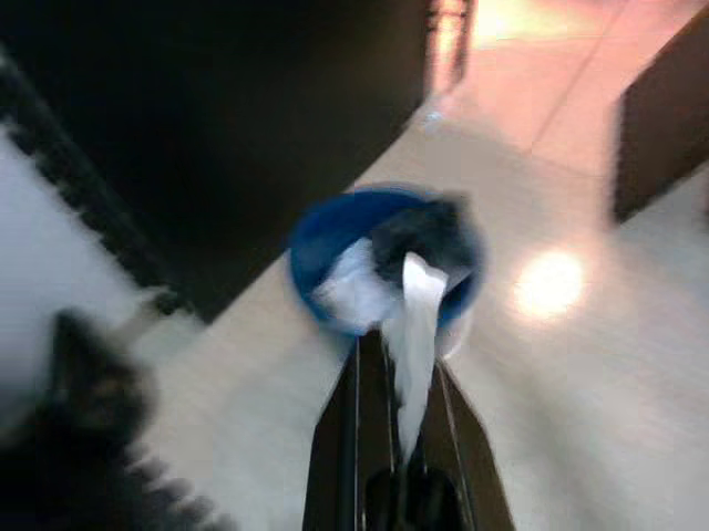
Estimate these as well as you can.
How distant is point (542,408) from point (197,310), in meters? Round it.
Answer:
0.66
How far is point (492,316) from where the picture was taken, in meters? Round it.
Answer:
0.93
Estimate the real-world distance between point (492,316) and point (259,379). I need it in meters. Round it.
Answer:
0.48
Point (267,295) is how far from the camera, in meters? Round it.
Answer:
0.96
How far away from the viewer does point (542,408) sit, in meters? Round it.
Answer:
0.83
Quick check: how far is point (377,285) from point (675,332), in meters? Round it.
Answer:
0.62
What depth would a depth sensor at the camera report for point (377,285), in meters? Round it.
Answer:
0.79
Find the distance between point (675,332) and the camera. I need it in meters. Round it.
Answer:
0.91
